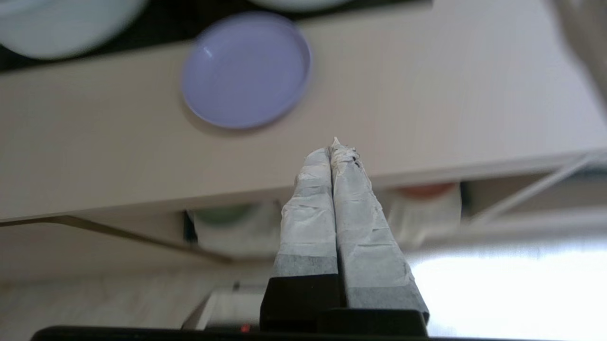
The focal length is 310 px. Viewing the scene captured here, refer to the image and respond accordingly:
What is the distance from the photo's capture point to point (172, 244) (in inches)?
31.37

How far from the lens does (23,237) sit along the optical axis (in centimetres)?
49.2

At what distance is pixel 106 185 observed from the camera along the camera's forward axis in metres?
0.430

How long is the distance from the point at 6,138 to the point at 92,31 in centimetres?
22.2

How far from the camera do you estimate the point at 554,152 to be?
36.5 centimetres

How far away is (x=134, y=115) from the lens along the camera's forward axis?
1.534ft

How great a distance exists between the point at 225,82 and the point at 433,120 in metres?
0.308

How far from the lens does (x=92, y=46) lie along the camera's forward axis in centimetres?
52.1

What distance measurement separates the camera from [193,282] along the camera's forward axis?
1069 millimetres

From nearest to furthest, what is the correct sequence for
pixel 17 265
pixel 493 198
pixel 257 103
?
pixel 257 103
pixel 493 198
pixel 17 265

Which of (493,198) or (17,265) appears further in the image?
(17,265)

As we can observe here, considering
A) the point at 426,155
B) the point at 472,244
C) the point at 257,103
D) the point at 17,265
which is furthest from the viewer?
the point at 472,244

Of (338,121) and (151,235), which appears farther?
(151,235)

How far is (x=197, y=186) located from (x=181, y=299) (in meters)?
0.835

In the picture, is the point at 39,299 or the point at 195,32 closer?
the point at 195,32

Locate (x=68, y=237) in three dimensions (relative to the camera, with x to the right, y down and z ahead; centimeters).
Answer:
(-41.0, 11.4, 52.0)

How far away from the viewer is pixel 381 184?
38.9 centimetres

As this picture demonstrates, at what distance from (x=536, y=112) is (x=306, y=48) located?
31.7 centimetres

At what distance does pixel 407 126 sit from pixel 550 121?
17.5 centimetres

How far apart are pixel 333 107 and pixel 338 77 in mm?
51

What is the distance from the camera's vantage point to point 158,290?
3.557ft

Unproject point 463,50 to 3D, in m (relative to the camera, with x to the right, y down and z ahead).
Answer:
(0.225, -0.174, 0.434)

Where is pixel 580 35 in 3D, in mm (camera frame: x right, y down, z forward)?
(360, -179, 397)
